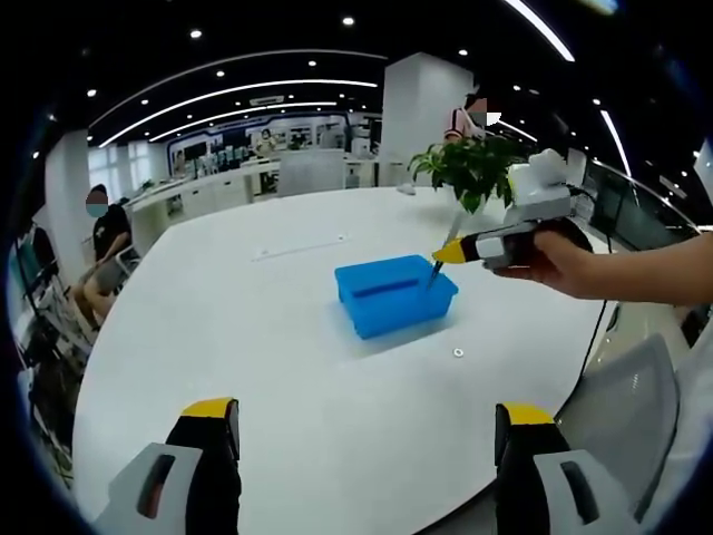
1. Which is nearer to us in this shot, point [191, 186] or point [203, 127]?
Point [191, 186].
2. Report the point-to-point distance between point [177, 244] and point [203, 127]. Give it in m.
5.37 m.
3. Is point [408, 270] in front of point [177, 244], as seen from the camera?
Yes.
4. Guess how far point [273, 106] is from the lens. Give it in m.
3.69 m.
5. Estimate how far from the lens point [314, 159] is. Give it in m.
1.33 m.
